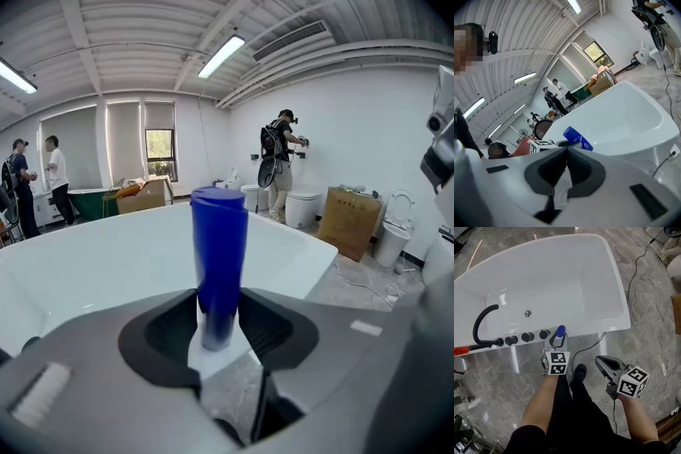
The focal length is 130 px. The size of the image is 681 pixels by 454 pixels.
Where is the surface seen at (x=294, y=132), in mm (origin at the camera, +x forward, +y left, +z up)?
(1999, -1233, 1705)

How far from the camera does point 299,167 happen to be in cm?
214.1

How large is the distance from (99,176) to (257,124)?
12.270 ft

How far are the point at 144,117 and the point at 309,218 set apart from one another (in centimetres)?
389.5

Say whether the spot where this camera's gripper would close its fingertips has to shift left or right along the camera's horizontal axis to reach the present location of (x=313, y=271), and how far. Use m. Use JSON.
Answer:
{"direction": "right", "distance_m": 0.196}

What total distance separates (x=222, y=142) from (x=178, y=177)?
155.1 centimetres

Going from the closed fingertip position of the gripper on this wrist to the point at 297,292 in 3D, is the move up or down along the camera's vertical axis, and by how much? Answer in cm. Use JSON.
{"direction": "down", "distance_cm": 7.4}

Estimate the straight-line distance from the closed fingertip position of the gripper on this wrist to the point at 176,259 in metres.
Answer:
0.548

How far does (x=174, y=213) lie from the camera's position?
2.299ft

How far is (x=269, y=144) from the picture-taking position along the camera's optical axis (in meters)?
1.687

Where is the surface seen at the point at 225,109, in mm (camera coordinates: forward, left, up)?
(3030, -2, 3300)

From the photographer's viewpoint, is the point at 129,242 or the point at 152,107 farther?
the point at 152,107

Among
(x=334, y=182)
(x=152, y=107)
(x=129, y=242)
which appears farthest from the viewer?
(x=152, y=107)

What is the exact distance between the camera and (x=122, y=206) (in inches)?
63.43

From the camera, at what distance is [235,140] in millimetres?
3246

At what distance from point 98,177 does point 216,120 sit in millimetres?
3279

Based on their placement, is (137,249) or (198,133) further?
(198,133)

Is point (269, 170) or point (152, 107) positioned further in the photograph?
point (152, 107)

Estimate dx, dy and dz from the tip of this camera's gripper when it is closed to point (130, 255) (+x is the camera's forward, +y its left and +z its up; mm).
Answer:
(415, 444, -79)

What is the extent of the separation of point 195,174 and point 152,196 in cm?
192.9

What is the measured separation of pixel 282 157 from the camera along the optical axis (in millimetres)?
1649

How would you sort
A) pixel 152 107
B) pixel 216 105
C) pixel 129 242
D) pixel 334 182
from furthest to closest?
pixel 216 105, pixel 152 107, pixel 334 182, pixel 129 242

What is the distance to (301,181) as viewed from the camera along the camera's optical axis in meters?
2.188

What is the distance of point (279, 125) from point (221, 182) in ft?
6.504

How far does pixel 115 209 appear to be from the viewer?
2.086 metres

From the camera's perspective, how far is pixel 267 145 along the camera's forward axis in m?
1.728

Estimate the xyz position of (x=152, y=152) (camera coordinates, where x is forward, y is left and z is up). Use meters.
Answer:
(2.753, 1.798, 1.824)
